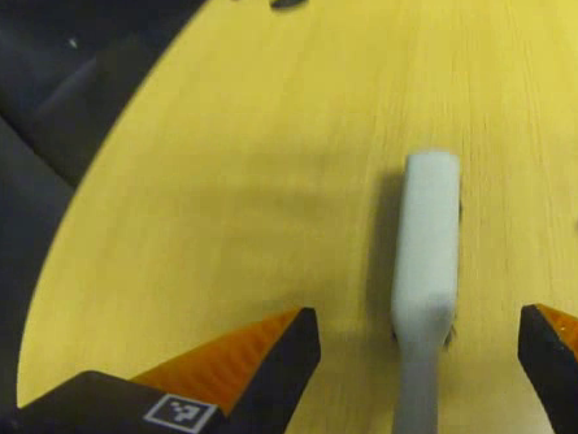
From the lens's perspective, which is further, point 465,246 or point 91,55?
point 91,55

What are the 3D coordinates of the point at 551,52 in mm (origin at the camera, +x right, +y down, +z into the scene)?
(252, -177, 314)

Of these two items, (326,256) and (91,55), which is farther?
(91,55)

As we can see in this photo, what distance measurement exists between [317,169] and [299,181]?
0.02 metres

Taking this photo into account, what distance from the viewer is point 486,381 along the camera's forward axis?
0.22 m

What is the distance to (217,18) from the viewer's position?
512mm

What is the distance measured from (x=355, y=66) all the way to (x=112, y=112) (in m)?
0.52

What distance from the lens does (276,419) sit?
115 millimetres

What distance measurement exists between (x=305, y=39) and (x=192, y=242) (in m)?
0.28

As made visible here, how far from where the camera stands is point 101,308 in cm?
32.6

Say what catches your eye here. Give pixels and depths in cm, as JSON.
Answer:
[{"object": "broom", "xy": [424, 267], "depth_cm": 19.9}, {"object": "counter", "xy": [304, 111], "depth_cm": 36.9}]

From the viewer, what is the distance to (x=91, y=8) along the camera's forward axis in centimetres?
58.0

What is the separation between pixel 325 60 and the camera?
40.0cm

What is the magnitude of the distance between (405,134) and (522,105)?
108mm

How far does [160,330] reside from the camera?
0.30m

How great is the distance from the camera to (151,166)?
39.0 centimetres

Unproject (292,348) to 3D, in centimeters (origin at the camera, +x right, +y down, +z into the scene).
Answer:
(-0.1, 5.5, 14.8)

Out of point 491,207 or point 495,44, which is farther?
point 495,44
